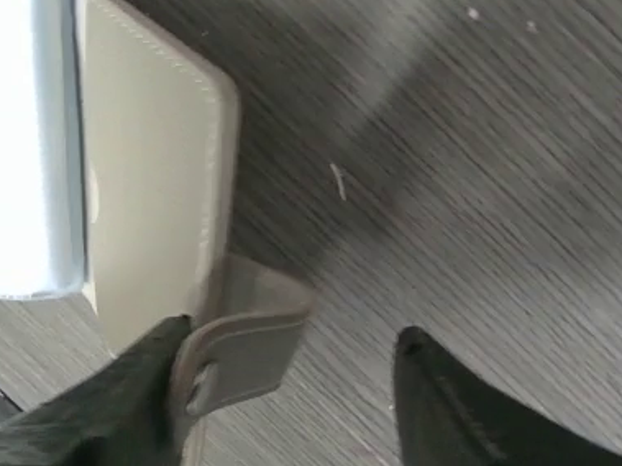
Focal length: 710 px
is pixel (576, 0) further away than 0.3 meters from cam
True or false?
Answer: False
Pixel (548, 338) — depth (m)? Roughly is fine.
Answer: 0.17
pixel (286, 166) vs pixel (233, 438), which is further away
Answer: pixel (233, 438)
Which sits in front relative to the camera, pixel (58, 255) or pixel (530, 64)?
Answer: pixel (530, 64)
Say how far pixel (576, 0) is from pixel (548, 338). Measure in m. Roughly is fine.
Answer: 0.08
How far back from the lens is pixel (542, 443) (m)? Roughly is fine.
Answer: 0.08
